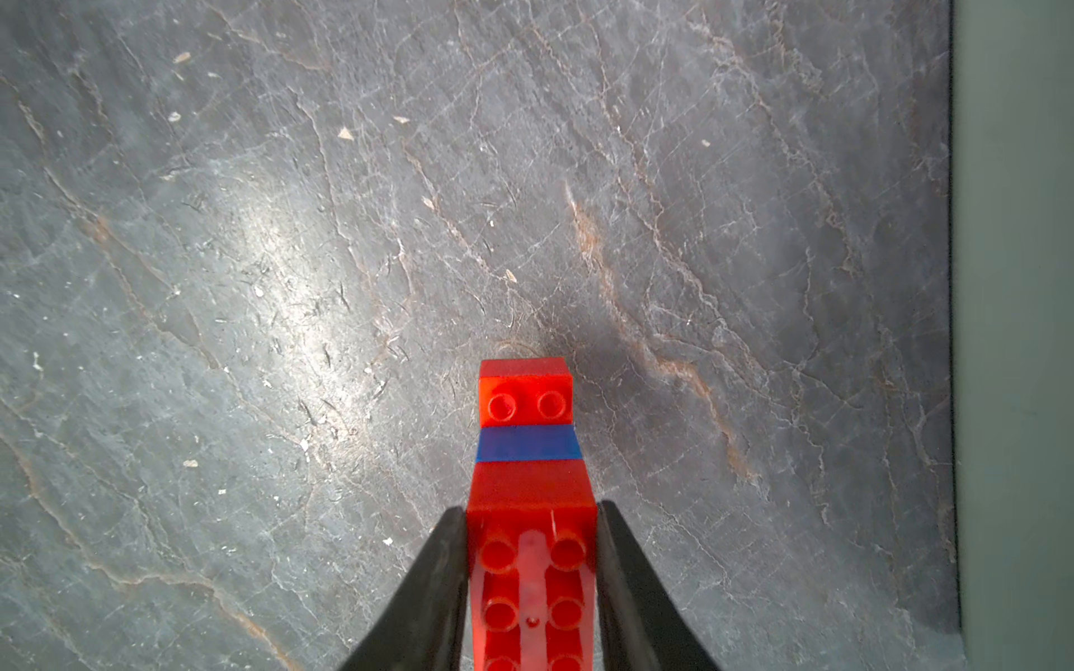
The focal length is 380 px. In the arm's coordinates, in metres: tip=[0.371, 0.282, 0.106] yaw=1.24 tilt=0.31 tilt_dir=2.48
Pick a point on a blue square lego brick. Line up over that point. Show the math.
Blue square lego brick: pixel (505, 443)
Spot straight below the gripper: (531, 539)
Offset right in the image ≈ -0.006 m
Offset up in the image ≈ 0.014 m
Image right, in the arm's axes = (cos(yaw), sin(yaw)) = (cos(1.24), sin(1.24)) = (0.325, 0.946)
Image up, in the arm's axes = (-sin(yaw), cos(yaw)) = (-0.946, 0.325)
Move = offset right × image right + offset up × image up = -0.006 × (0.325, 0.946) + 0.014 × (-0.946, 0.325) = (-0.015, -0.001) m
New position = tip + move = (0.371, 0.282) + (-0.015, -0.001) = (0.356, 0.281) m
Distance to move = √((-0.015)² + (-0.001)²) = 0.015 m
Already lined up (within 0.02 m)? 0.015 < 0.02, so yes
